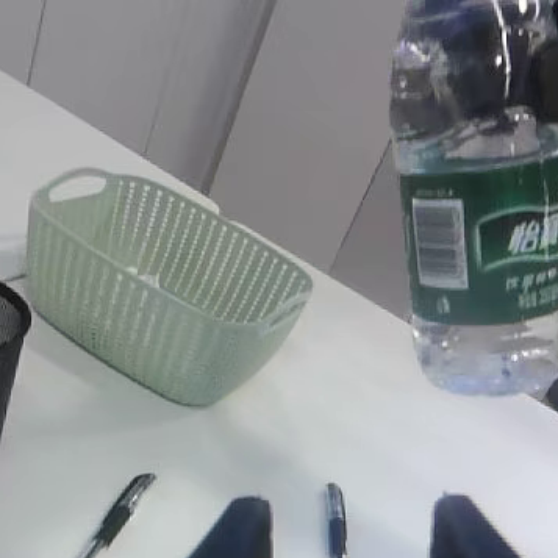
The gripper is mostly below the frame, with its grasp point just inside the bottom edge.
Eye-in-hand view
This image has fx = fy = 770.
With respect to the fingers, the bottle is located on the right.
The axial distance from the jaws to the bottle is 15.8 cm.
